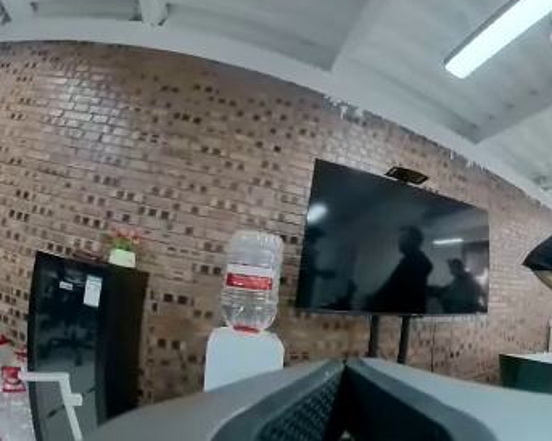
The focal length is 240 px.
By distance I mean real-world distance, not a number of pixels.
How far would I have to move to get from the spot at (229, 370) to the spot at (206, 82) in a straight line? 1.72m.
Okay, the spot at (229, 370) versus the spot at (240, 129): which one's closer to the camera? The spot at (229, 370).
What's the camera depth reading for the spot at (528, 95)? 1.37m.
Estimate the distance between the camera and the spot at (206, 82). 1.62m.
Give me the range from the camera to the spot at (173, 324). 1.30m.
If I'm looking through this camera, how far away is the spot at (366, 306)? 1.06m.
